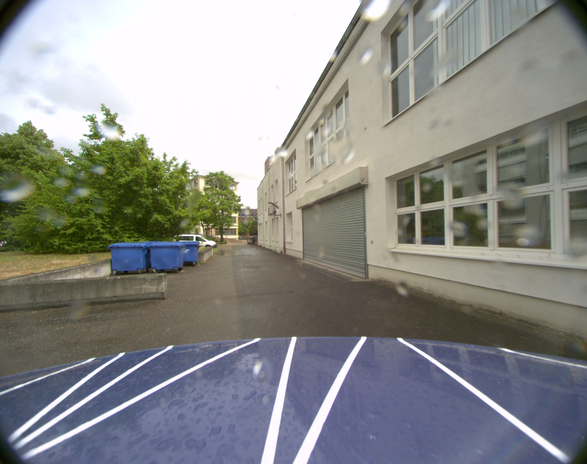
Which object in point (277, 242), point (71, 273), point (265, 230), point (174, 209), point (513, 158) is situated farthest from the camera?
point (265, 230)

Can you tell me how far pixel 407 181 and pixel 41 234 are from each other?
52.4 ft

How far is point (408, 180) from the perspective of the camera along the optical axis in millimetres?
5580

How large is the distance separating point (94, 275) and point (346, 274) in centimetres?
909

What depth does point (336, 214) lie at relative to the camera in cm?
875

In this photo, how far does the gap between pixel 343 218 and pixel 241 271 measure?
5.49 m

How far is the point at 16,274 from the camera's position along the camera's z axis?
616cm

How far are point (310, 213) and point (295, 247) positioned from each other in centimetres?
364

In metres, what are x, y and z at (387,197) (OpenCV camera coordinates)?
(2.75, -1.08, 6.09)

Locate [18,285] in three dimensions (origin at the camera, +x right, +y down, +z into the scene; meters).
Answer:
(-6.22, 1.14, 4.63)

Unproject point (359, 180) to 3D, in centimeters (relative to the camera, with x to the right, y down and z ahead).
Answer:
(206, -172, 657)

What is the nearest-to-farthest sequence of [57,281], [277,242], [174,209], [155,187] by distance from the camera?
[57,281]
[155,187]
[174,209]
[277,242]

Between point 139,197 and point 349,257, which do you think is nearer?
point 349,257

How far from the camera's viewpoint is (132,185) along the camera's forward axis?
36.4 ft

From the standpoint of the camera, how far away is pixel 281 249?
58.7 ft

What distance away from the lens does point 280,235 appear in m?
18.3

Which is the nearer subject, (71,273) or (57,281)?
(57,281)

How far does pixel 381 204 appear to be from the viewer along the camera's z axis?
612 centimetres

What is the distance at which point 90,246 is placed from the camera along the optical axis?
11.3 m

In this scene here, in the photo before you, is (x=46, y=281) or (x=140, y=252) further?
(x=140, y=252)

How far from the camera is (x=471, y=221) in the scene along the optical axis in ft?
24.2

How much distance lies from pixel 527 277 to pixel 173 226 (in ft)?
58.0

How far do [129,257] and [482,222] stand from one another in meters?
13.5
